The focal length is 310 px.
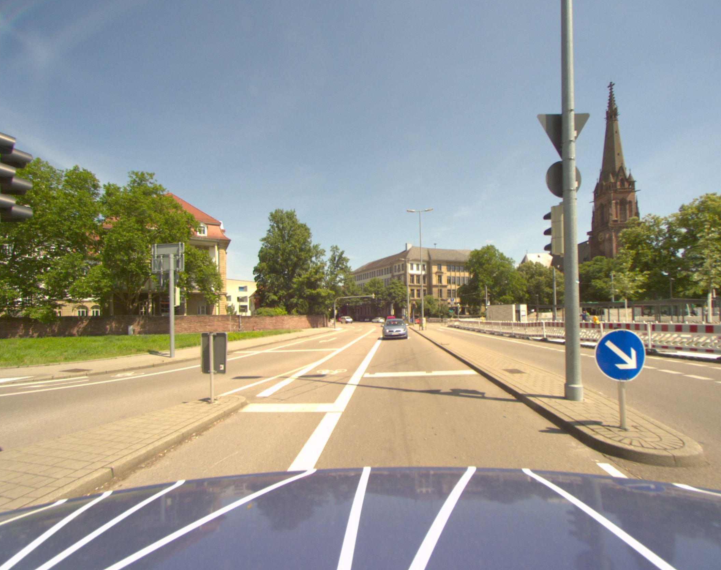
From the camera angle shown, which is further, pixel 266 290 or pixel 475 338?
pixel 266 290

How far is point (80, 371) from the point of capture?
11.0 m

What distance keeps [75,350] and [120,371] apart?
759 centimetres

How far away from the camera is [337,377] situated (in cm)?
869

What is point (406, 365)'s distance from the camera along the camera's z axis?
10.00m

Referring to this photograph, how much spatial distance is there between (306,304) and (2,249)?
113ft

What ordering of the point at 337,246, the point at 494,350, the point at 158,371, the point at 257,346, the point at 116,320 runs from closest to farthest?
the point at 158,371
the point at 494,350
the point at 257,346
the point at 116,320
the point at 337,246

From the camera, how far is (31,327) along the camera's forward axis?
109 feet

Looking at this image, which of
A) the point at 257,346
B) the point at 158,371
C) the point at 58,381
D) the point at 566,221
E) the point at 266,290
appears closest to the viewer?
the point at 566,221

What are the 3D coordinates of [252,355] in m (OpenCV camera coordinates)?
(-5.57, 3.67, 15.96)

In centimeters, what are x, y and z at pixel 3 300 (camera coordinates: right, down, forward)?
(-3422, 161, 3064)

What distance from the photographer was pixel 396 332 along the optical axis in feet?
71.0

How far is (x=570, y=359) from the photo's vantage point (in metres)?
4.46

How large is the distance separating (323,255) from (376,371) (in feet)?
175

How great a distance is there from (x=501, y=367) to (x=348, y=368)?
15.5 feet

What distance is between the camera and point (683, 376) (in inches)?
284

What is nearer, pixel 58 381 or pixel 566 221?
pixel 566 221

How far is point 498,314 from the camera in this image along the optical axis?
37.9 m

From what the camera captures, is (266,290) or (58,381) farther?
(266,290)

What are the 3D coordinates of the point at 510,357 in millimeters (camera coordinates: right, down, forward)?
(5364, 2596, 10713)

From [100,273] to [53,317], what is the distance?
711cm

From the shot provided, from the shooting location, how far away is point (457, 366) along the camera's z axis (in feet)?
30.2

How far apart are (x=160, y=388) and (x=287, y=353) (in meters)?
7.94
